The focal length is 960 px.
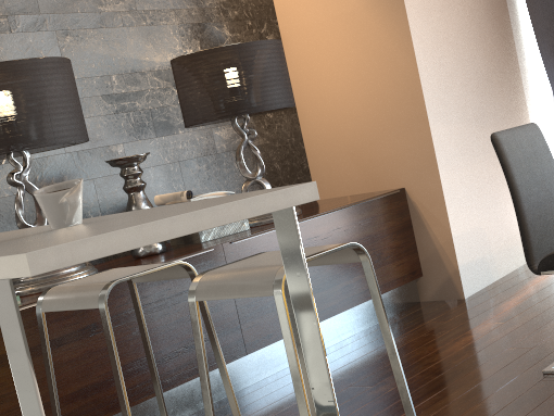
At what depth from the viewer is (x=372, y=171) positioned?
5.68m

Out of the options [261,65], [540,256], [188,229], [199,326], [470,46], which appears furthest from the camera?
[470,46]

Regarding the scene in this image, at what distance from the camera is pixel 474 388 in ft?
12.1

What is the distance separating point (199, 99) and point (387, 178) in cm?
127

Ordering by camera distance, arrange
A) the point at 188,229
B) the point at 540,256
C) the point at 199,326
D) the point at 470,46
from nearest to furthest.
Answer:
the point at 188,229 < the point at 199,326 < the point at 540,256 < the point at 470,46

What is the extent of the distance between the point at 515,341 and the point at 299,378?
214cm

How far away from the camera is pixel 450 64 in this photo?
5590 mm

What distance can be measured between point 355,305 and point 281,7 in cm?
196

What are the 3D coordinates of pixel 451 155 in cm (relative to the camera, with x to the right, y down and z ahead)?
(101, -30, 547)

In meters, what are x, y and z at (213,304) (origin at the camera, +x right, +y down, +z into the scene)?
(-0.28, 0.44, 4.45)

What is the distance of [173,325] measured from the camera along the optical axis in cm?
428

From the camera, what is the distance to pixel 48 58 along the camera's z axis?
4.10m

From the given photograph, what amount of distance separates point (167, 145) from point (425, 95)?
1433 mm

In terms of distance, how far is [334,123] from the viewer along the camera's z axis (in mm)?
5807

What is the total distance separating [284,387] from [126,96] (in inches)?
68.7

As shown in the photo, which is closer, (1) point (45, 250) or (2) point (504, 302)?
(1) point (45, 250)

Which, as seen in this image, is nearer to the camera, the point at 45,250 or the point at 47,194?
the point at 45,250

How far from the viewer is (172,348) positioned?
4267 mm

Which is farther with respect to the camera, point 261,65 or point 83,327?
point 261,65

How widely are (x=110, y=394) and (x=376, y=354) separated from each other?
1.27 metres

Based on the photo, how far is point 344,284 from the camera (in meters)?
5.08

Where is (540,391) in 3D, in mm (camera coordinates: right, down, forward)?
(966, 682, 3444)

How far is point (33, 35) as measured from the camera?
4.78 metres
